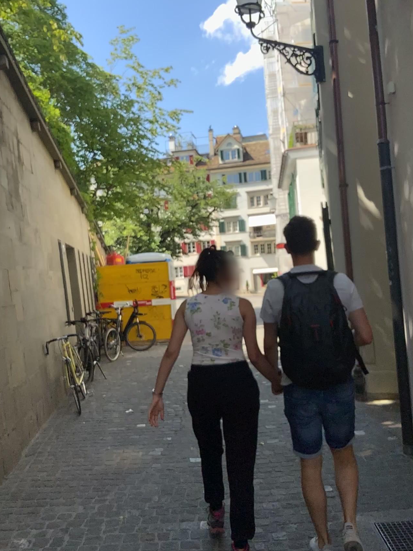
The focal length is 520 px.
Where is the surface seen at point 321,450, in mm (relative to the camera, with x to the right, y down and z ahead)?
(614, 933, 2798)

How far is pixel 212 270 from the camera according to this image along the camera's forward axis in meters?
2.83

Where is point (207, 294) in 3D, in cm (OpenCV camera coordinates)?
(1, 11, 284)

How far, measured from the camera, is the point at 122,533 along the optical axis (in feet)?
10.3

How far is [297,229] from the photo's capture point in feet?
8.85

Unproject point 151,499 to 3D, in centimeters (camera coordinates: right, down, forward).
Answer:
(-38, 155, 365)

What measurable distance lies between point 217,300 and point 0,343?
2436mm

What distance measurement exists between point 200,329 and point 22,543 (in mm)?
1698

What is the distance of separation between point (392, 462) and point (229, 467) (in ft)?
6.17

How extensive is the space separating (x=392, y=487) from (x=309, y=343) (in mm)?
1872

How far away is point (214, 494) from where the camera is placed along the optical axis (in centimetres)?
302

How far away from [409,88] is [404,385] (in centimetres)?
233

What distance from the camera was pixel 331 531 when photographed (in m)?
2.71

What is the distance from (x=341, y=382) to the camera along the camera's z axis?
245 cm

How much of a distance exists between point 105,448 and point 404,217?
3.35m

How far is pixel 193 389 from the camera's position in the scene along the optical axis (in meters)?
2.82

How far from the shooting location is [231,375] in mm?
2764

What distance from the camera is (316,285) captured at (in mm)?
2522
